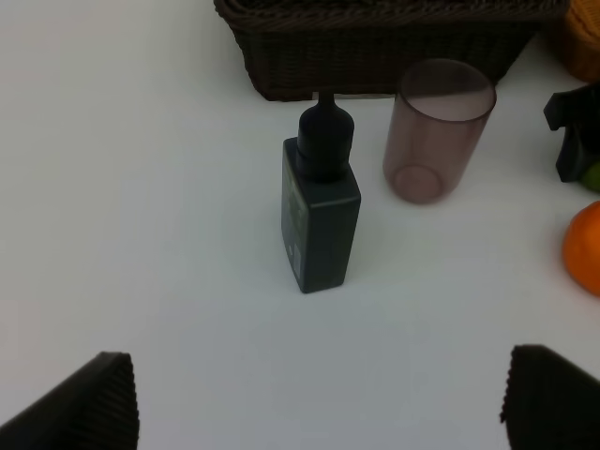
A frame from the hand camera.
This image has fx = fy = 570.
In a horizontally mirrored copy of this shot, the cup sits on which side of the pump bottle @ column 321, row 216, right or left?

left

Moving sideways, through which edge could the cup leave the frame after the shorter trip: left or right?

right

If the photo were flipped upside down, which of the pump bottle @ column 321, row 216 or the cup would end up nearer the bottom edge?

the cup

